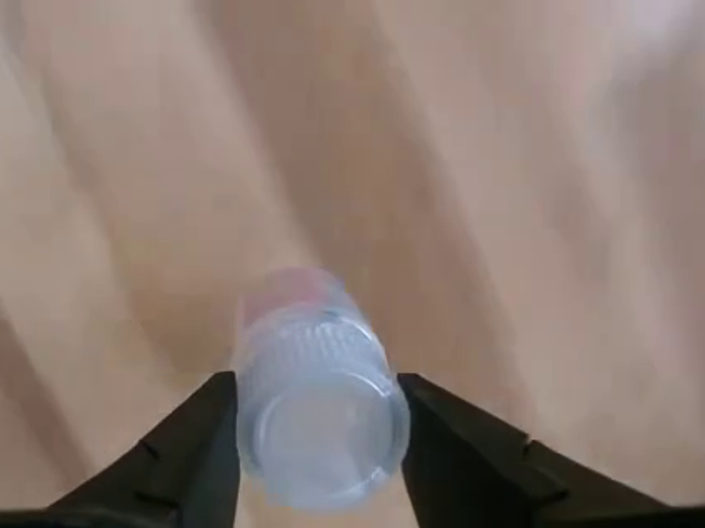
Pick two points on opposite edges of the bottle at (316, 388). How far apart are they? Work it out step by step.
True span ≈ 2.6 cm
Edges: (239, 393), (395, 383)
Span in pixels = √((395 − 239)² + (393 − 383)²) = 156 px
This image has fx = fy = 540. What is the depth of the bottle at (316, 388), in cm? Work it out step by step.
Depth = focal length × true span / span in pixels = 540 × 2.6 / 156 = 9.0 cm
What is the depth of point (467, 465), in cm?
7.4
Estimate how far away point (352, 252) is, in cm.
16.1
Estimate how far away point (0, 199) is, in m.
0.155
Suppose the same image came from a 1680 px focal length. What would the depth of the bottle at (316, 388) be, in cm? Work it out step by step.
Depth = focal length × true span / span in pixels = 1680 × 2.6 / 156 = 28.0 cm
